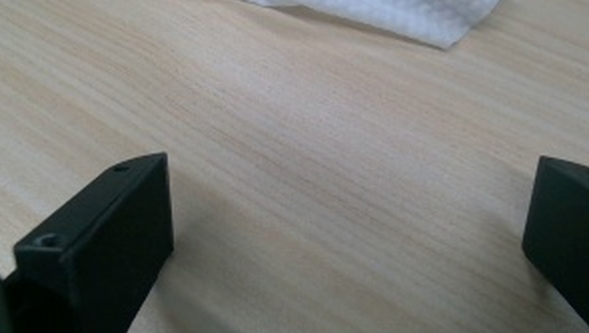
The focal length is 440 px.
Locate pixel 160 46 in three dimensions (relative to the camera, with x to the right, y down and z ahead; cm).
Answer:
(-4.0, -3.6, 13.0)

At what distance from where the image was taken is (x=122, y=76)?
4.91 inches

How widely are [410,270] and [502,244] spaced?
0.023 metres

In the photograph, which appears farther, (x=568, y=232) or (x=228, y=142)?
(x=228, y=142)

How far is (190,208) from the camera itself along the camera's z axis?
0.107 m

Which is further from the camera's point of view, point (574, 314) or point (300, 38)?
point (300, 38)

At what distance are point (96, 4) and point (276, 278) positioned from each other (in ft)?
0.343

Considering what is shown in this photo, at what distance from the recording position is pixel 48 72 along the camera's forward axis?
0.413 ft

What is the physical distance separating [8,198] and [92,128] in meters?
0.026

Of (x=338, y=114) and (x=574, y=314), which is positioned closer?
(x=574, y=314)

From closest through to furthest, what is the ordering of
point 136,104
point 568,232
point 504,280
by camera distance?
point 568,232 → point 504,280 → point 136,104

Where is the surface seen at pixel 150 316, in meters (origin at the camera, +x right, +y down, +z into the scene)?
(-0.031, 0.032, 0.095)

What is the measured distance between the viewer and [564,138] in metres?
0.115

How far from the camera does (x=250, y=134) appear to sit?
116 millimetres

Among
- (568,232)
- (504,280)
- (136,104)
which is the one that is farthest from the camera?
(136,104)

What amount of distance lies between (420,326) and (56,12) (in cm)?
13.8

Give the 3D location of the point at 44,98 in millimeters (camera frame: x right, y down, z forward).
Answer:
(-70, -19, 122)

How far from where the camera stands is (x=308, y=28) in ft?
0.433

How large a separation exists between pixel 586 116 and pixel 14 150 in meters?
0.154

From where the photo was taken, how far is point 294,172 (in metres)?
0.111

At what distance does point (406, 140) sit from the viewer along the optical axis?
11.5 centimetres

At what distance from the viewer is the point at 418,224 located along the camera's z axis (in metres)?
0.105

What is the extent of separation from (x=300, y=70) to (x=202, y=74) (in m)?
0.028
